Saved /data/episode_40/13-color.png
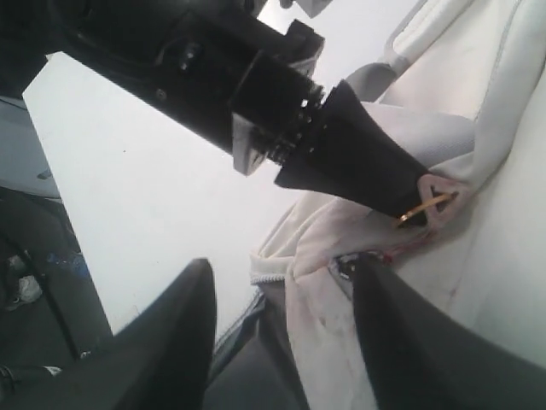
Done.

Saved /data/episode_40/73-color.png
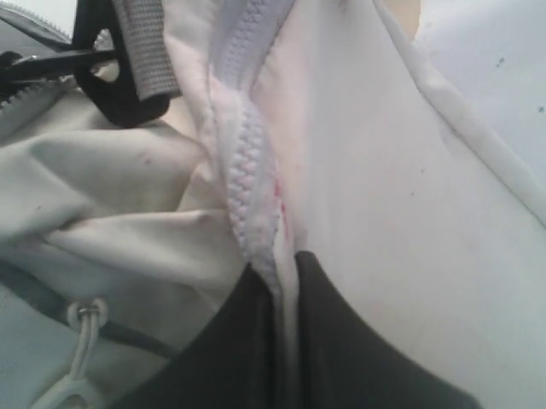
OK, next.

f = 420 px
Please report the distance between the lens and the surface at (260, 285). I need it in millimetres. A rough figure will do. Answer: 99
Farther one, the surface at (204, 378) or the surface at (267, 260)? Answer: surface at (267, 260)
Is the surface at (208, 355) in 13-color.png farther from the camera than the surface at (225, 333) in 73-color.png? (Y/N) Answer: Y
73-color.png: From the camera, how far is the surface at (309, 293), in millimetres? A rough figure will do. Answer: 93
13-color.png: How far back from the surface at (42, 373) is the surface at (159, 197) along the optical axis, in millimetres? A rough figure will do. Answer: 127
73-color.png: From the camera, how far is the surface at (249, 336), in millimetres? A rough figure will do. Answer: 78
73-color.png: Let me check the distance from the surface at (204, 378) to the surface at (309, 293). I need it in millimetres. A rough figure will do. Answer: 34
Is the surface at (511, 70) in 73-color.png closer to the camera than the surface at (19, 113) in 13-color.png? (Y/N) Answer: Y
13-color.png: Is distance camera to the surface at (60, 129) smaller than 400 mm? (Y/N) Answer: N
